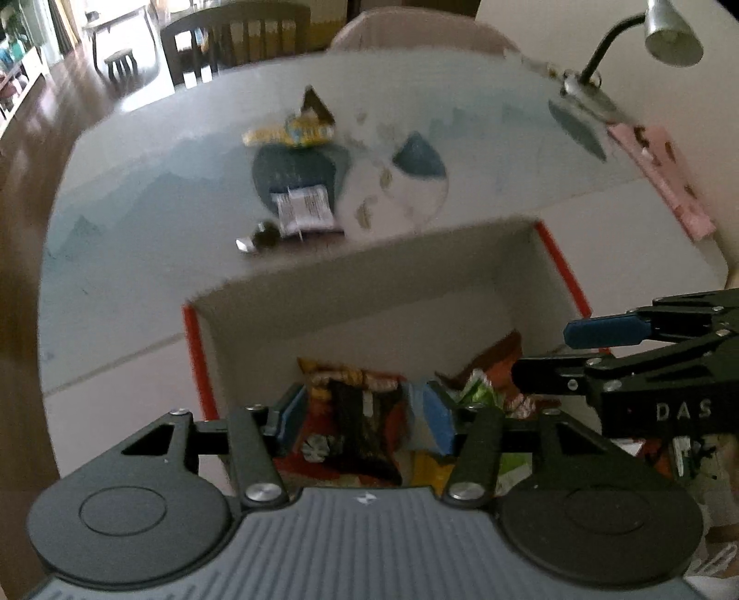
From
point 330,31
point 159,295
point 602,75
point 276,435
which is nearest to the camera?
point 276,435

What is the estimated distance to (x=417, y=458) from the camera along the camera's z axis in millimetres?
260

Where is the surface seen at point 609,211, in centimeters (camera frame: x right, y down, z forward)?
(40.8, -16.3, 45.9)

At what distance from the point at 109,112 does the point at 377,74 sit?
2.332 metres

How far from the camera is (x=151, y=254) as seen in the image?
327 millimetres

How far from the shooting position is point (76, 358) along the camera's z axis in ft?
0.875

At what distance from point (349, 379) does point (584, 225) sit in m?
0.415

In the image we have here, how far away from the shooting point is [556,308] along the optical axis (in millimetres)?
265

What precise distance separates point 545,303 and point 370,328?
16.2 cm

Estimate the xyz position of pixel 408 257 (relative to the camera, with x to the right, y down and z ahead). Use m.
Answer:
(0.031, -0.038, 0.254)

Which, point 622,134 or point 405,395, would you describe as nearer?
point 405,395

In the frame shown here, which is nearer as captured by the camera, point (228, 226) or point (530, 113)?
point (228, 226)

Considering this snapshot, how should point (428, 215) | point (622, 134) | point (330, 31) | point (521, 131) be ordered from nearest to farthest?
point (428, 215)
point (521, 131)
point (622, 134)
point (330, 31)

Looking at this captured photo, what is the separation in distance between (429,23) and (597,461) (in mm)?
1004

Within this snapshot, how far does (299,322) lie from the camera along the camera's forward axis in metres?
0.281

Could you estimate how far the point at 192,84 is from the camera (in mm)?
466

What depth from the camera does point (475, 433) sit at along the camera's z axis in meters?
0.084

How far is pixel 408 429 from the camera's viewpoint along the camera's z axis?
260mm

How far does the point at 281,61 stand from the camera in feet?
1.692

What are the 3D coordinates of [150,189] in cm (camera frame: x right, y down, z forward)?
(-27.7, -15.3, 36.2)

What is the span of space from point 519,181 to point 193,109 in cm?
51.5

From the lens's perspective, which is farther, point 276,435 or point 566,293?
point 566,293

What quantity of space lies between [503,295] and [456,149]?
0.243 meters
